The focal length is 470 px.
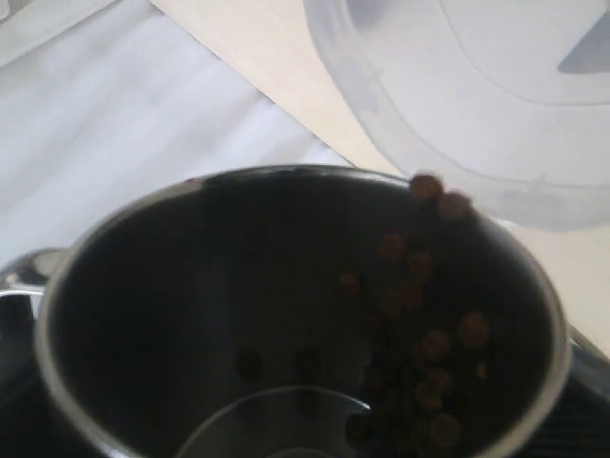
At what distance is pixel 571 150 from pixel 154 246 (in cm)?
10.4

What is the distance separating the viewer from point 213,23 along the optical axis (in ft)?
1.913

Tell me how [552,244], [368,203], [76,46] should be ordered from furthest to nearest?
[76,46] > [552,244] > [368,203]

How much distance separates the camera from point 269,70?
56.2 cm

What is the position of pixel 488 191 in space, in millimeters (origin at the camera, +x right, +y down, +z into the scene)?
(49, -4, 123)

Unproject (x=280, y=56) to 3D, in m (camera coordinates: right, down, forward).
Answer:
(-0.024, -0.165, 0.515)

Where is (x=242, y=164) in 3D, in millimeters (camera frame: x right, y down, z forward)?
(-75, -54, 589)

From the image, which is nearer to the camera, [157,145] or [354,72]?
[354,72]

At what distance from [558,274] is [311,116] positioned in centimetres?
31.1

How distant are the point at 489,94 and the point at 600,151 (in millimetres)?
38

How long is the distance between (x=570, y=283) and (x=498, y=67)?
0.352 metres

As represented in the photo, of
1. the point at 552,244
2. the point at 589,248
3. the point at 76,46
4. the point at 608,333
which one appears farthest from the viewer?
the point at 76,46

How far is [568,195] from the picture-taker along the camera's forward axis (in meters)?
0.107

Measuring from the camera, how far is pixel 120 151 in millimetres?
609

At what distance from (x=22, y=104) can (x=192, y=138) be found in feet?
0.806

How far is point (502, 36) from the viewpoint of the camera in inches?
5.50

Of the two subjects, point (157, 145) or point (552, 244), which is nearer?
point (552, 244)

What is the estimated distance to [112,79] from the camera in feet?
2.145

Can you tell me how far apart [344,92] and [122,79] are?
60.1 centimetres

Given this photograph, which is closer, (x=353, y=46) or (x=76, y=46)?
(x=353, y=46)

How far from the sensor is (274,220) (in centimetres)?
12.1

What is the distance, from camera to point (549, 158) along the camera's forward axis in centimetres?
11.9

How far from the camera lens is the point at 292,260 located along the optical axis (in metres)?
0.123
